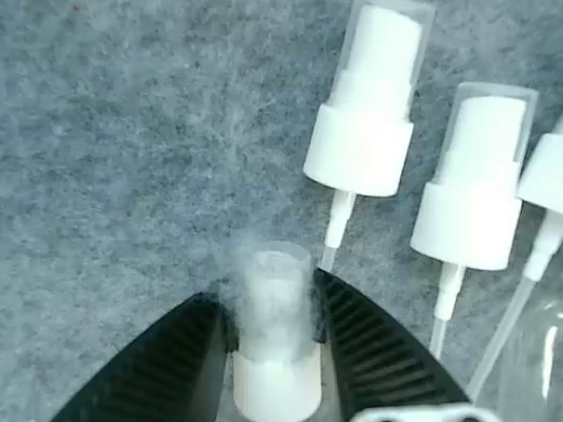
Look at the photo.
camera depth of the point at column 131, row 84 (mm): 123
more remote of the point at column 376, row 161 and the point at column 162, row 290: point at column 162, row 290
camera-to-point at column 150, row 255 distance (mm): 135
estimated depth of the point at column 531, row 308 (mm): 138
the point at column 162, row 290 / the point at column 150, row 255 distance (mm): 11
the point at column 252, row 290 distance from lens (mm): 122
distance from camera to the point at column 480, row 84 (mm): 122
